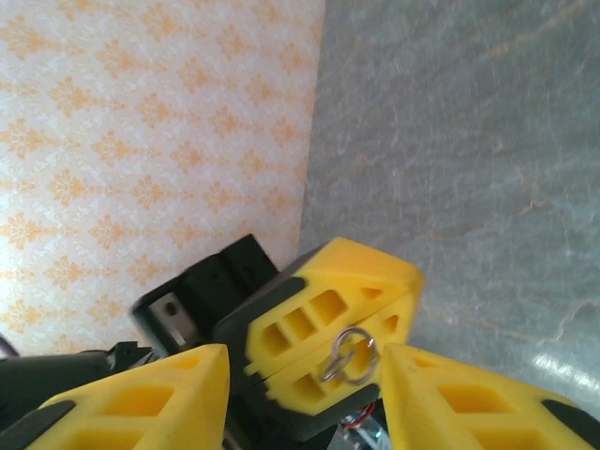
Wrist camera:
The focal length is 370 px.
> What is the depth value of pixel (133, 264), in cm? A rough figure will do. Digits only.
65
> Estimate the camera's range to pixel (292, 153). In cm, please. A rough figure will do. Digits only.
76
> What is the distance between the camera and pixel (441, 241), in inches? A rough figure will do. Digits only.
17
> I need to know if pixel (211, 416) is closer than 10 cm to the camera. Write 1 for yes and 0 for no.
1
